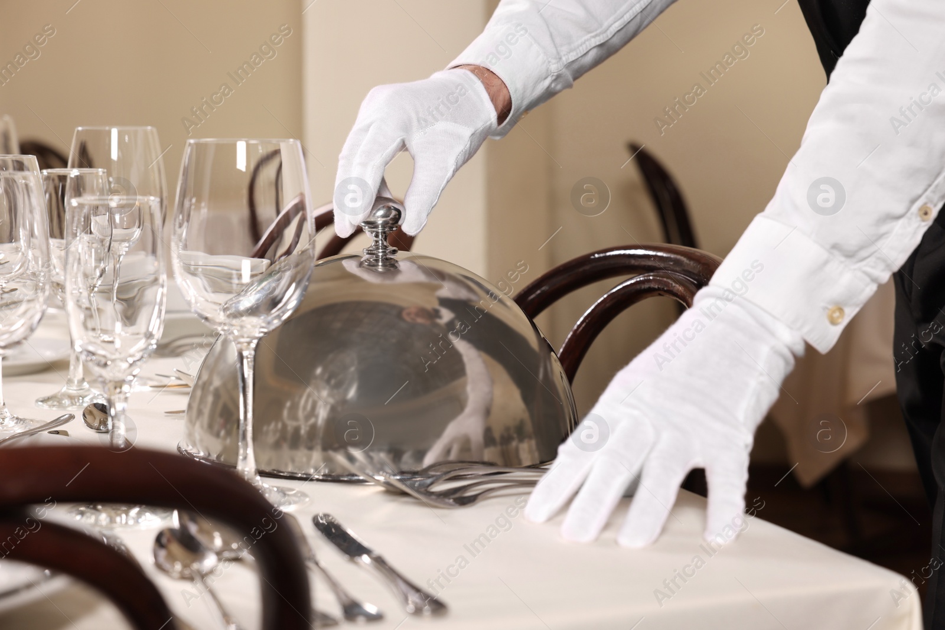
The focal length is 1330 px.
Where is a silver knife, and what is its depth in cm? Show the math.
Pixel: (380, 565)
Opposite edges: (314, 516), (440, 614)
Apparent size = √((440 − 314)² + (614 − 516)²) = 160 px
True size ≈ 9.5 cm
Distance = focal length × true size ÷ apparent size = 1330 × 9.5 ÷ 160 = 79.0 cm
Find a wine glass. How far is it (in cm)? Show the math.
Pixel: (245, 253)
Opposite edges: (239, 140), (276, 505)
Apparent size = √((276 − 239)² + (505 − 140)²) = 367 px
True size ≈ 24.3 cm
Distance = focal length × true size ÷ apparent size = 1330 × 24.3 ÷ 367 = 88.1 cm
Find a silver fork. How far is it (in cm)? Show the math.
Pixel: (453, 493)
Opposite edges: (385, 486), (536, 482)
Apparent size = √((536 − 385)² + (486 − 482)²) = 151 px
True size ≈ 10.4 cm
Distance = focal length × true size ÷ apparent size = 1330 × 10.4 ÷ 151 = 91.6 cm
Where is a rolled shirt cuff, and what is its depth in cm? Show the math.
Pixel: (794, 280)
Opposite edges: (735, 247), (854, 315)
Apparent size = √((854 − 735)² + (315 − 247)²) = 137 px
True size ≈ 10.1 cm
Distance = focal length × true size ÷ apparent size = 1330 × 10.1 ÷ 137 = 98.1 cm
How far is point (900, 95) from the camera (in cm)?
98.6
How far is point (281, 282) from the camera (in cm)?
90.1
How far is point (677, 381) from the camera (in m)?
0.94
